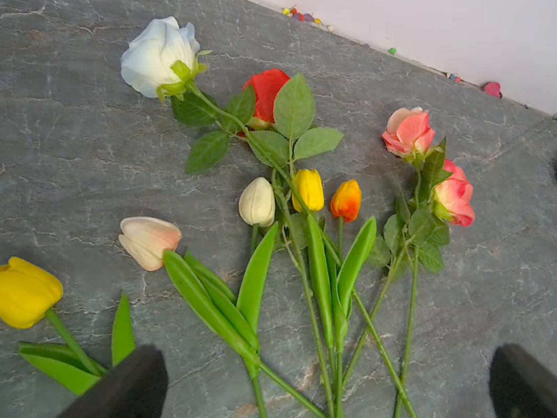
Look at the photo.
Operator: Pushing the pinkish-red bloom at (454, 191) from its right side in the image, would it travel toward the edge or the middle of the photo?
[a] the middle [b] the edge
Robot: a
Operator: Say someone nudges the pinkish-red bloom straight toward the middle of the picture. Would it slide left or right?
[a] left [b] right
Robot: a
